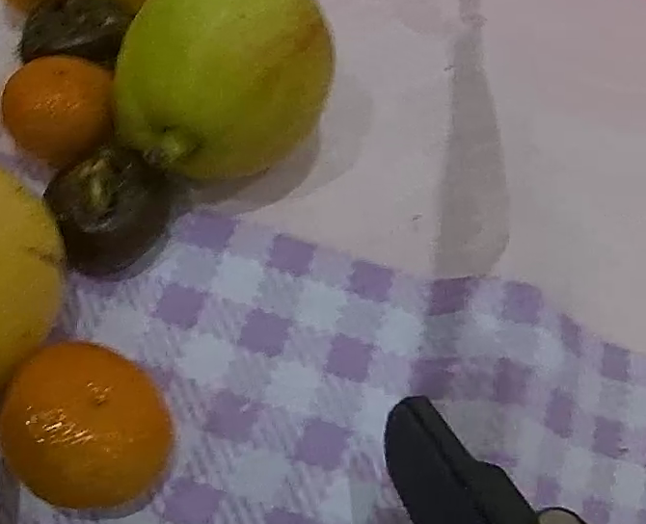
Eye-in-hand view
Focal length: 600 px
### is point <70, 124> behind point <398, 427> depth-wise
yes

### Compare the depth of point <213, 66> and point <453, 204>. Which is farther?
point <453, 204>

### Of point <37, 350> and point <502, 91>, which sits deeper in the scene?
point <502, 91>

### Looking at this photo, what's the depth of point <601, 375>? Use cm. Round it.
18 cm

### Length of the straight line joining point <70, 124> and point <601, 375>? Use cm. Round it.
19 cm

